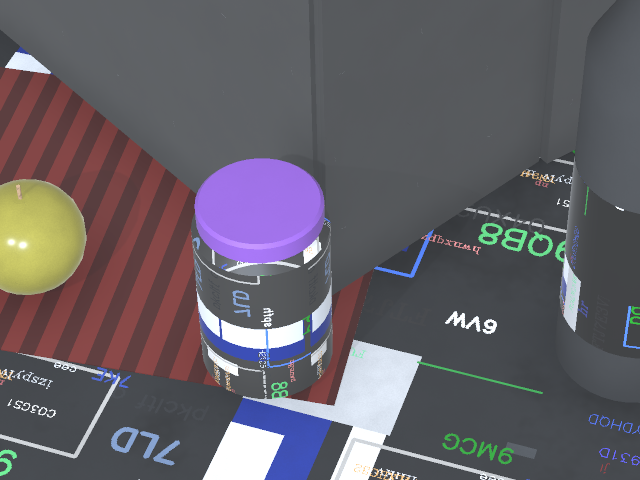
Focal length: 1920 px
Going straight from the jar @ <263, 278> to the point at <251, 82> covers five inches.
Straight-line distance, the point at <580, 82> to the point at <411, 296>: seven inches.
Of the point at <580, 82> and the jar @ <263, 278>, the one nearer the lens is the jar @ <263, 278>.
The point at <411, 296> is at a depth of forty-seven inches.
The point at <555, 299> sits forty-seven inches from the camera.
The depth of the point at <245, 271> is forty-two inches.
